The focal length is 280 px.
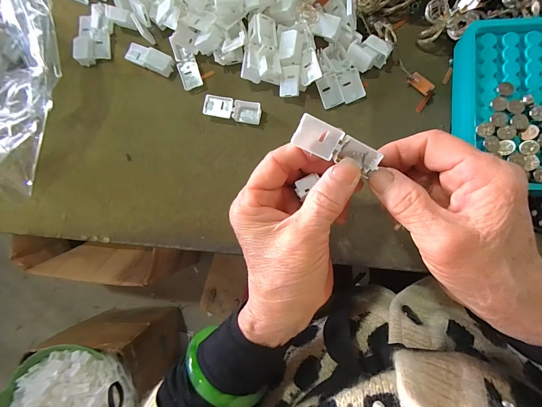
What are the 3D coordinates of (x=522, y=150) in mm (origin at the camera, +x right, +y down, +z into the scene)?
(187, -39, 208)

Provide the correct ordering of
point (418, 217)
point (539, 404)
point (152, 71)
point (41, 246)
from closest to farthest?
1. point (418, 217)
2. point (539, 404)
3. point (152, 71)
4. point (41, 246)

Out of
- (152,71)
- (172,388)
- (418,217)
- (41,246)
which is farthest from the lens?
(41,246)

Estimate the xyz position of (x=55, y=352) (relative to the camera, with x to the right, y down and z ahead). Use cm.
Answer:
(-55.3, 38.3, 71.6)

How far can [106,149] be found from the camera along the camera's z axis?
29.8 centimetres

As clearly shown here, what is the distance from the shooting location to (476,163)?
5.72 inches

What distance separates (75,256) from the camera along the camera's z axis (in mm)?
782

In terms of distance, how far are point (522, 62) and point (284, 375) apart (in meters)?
0.336

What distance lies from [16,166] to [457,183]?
40.3cm

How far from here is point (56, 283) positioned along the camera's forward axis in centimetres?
117.2

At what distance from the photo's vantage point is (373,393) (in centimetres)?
18.5

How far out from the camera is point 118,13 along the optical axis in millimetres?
287

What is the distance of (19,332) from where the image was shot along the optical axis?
41.69 inches

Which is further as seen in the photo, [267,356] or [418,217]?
[267,356]

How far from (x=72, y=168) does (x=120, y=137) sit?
63 millimetres

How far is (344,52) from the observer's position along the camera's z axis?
262mm

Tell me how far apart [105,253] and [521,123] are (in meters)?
0.927

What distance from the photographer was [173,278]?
105.9 cm

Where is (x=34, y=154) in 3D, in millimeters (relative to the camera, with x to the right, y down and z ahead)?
(-249, -52, 293)

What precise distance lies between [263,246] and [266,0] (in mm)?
226

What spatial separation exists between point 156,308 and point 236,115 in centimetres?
88.4

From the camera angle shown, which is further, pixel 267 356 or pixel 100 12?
pixel 100 12

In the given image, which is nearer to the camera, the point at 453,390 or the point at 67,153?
the point at 453,390
